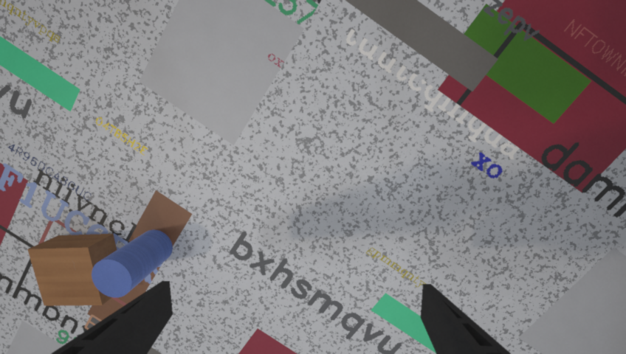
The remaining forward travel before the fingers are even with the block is 5.0 centimeters.
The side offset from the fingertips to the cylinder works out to 9.0 centimeters to the left.
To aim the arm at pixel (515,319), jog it 13.1 centimeters to the right and 4.5 centimeters down.
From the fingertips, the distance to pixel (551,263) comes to 15.4 centimeters.
